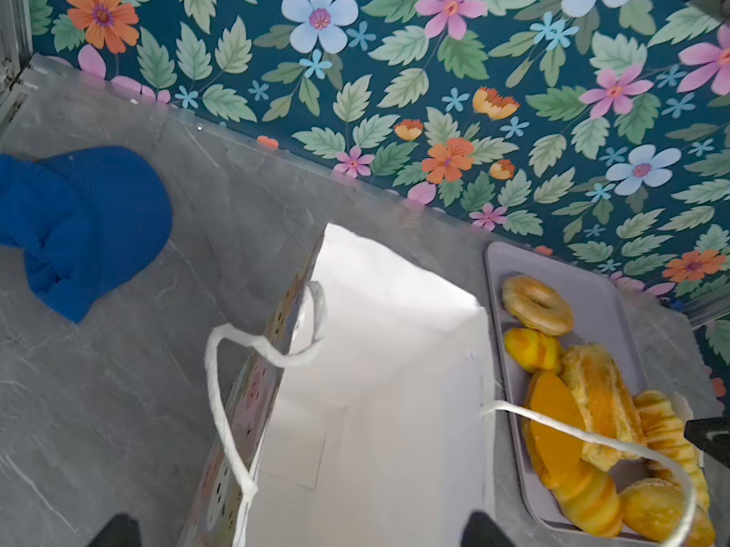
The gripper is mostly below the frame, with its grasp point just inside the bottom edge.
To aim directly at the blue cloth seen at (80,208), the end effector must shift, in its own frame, down.
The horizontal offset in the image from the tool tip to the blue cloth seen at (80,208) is 21.4cm to the left.
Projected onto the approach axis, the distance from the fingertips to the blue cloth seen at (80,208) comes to 37.9cm.
